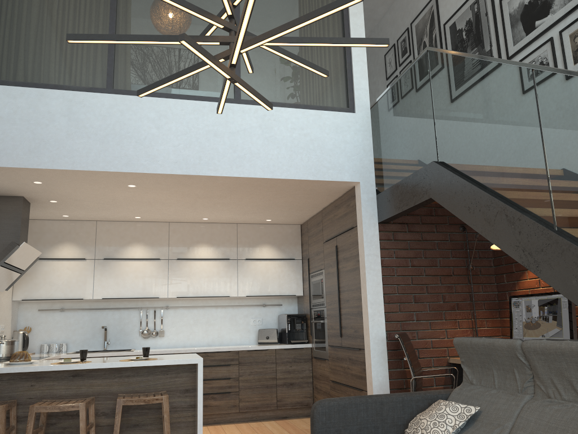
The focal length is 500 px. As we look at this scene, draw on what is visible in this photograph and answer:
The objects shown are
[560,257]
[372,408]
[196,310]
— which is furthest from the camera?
[196,310]

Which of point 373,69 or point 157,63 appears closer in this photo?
point 157,63

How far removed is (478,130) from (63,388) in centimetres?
368

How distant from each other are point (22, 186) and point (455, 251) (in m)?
4.11

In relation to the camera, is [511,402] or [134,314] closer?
[511,402]

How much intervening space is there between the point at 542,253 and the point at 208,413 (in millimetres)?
4298

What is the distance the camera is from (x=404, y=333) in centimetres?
443

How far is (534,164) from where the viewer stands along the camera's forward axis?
2815 mm

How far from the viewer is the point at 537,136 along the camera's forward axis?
2.80 metres

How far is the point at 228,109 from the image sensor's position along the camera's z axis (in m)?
4.59

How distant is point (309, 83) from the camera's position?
4.91m

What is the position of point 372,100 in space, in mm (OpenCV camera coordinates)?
(1318, -1824, 7873)

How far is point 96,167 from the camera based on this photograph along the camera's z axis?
13.7 ft

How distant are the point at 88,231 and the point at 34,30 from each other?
8.14ft

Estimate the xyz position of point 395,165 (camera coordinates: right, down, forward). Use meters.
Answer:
(0.96, -0.46, 4.50)

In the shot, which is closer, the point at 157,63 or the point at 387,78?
the point at 157,63

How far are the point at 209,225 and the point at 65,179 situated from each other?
2270mm

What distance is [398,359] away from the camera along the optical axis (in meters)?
4.50

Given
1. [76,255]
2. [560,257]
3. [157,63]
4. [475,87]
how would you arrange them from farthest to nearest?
1. [76,255]
2. [157,63]
3. [475,87]
4. [560,257]

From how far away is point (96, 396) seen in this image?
403 centimetres

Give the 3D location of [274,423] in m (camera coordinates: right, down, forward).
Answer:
(-0.17, 2.34, 5.68)

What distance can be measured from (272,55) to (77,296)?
140 inches

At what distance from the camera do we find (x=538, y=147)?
9.17 feet
